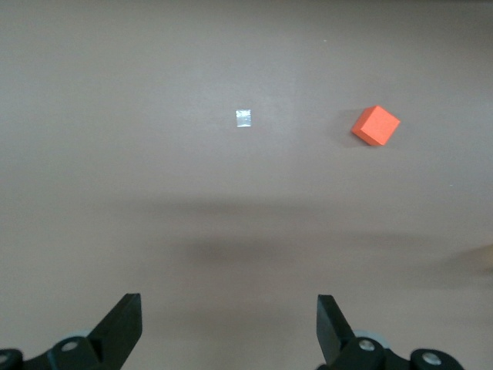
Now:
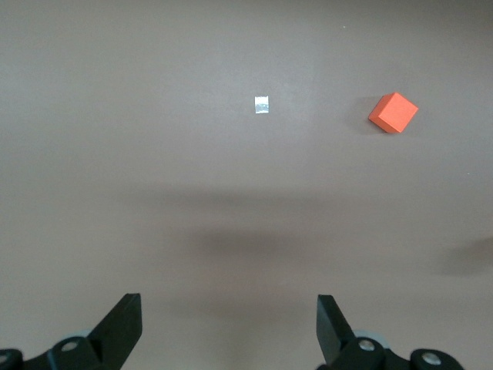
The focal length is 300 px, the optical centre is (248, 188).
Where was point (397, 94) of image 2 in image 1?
[378, 107]
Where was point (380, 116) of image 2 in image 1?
[362, 128]
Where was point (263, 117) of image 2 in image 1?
[245, 130]
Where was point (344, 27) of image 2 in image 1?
[325, 41]
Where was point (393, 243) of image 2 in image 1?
[378, 255]
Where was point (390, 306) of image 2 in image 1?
[377, 320]
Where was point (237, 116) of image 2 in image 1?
[219, 129]
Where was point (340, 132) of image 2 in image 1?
[323, 145]
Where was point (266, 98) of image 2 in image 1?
[247, 111]
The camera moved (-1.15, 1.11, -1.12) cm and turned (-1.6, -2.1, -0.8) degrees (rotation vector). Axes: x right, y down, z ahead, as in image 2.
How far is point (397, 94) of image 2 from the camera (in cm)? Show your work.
In image 1: (378, 107)
Lens distortion: small
Without the rotation = (378, 107) rotated by (1.6, 2.1, 0.8) degrees = (394, 98)
Disparity in y = 98 − 94 = 4 px, too small to triangulate
Estimated depth ≈ 49.3 cm
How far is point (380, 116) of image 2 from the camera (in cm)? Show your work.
In image 1: (362, 128)
Lens distortion: small
Without the rotation = (362, 128) rotated by (1.6, 2.1, 0.8) degrees = (376, 120)
Disparity in x = 376 − 380 = -4 px, too small to triangulate
Estimated depth ≈ 49.9 cm
